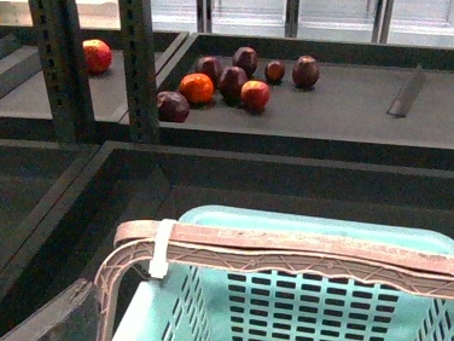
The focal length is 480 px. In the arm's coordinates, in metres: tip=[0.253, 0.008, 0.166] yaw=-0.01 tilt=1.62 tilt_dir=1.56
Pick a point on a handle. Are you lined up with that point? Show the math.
Handle: at (333, 256)
Going straight down, the gripper lands: below the image
Offset right in the image ≈ 0.044 m
Offset up in the image ≈ 0.151 m
Image right, in the arm's axes = (cos(yaw), sin(yaw)) = (cos(-0.01), sin(-0.01)) = (1.000, -0.010)
Image up, in the arm's axes = (-sin(yaw), cos(yaw)) = (0.010, 1.000)
Move = offset right * image right + offset up * image up = 0.044 * (1.000, -0.010) + 0.151 * (0.010, 1.000) = (0.046, 0.151) m
Goal = tip + move = (0.253, 0.008) + (0.046, 0.151) = (0.299, 0.159) m
Length of the move = sqrt(0.046^2 + 0.151^2) = 0.158 m
Lined up (within 0.02 m)? 0.158 >= 0.02, so no
